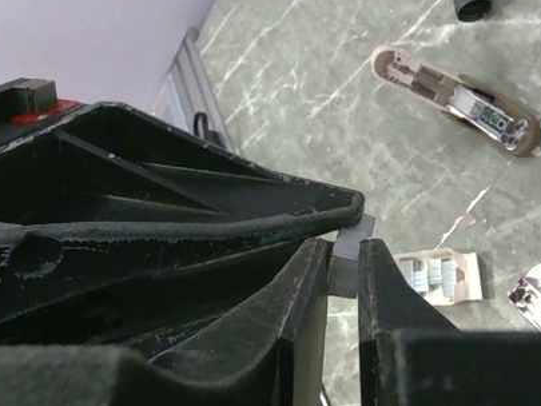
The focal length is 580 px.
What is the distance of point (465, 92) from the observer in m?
0.345

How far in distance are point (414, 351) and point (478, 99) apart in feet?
1.075

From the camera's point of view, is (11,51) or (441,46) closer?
(441,46)

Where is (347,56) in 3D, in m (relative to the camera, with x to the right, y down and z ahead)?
(0.067, -0.126, 0.491)

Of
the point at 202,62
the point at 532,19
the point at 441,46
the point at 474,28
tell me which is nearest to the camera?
the point at 532,19

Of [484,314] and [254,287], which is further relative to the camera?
[484,314]

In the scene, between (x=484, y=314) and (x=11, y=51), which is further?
(x=11, y=51)

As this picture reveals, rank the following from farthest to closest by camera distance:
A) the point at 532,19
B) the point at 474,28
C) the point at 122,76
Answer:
the point at 122,76 > the point at 474,28 > the point at 532,19

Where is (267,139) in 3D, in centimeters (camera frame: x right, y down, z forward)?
(-0.1, -6.5, 59.5)

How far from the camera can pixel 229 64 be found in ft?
2.292

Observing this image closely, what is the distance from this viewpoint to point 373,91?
456 mm

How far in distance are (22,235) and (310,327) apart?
0.058 metres

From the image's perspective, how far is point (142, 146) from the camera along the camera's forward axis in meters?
0.169

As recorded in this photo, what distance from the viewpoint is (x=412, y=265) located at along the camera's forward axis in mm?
388

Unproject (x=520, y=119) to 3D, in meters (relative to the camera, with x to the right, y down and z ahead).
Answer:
(0.146, -0.049, 0.320)

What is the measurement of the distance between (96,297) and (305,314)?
0.056 metres

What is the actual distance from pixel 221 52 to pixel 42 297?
2.067 ft

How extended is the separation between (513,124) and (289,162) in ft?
0.867

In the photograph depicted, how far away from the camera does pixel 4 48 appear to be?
765 millimetres

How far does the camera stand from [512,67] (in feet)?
1.111

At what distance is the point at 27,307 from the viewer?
4.78 inches

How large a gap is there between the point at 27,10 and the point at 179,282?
0.697 m

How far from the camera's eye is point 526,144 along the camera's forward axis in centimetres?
31.5
